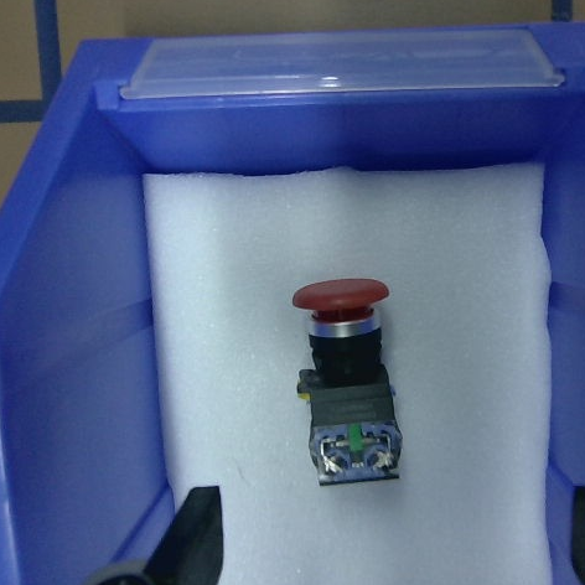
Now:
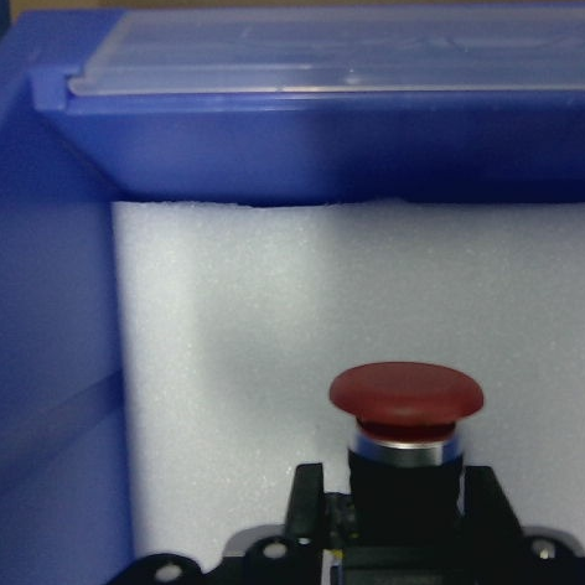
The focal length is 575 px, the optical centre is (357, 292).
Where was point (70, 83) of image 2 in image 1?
[121, 91]
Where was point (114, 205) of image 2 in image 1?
[145, 176]
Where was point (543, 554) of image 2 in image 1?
on the gripper
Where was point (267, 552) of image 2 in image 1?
on the gripper
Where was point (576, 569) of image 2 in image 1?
on the gripper
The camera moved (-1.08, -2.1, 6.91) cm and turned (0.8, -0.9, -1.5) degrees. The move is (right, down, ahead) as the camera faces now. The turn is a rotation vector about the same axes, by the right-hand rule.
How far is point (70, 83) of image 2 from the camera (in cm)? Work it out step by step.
In image 1: (121, 91)
Lens distortion: small
Corrected for the turn = (121, 91) rotated by (-0.8, 0.9, 1.5) degrees = (138, 95)
Parallax in x = 138 - 70 = 68 px
Pixels from centre = 138 - 357 = -219 px
Depth = (focal length * move right - pixels from centre * move ahead) / parallax = (575 * (-1.08) - (-219) * 6.91) / 68 = (-621 - (-1513.29)) / 68 = 892.29 / 68 = 13.1 cm
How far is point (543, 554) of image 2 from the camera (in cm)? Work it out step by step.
In image 1: it moves with the camera, so can't triangulate
Depth: about 11.0 cm
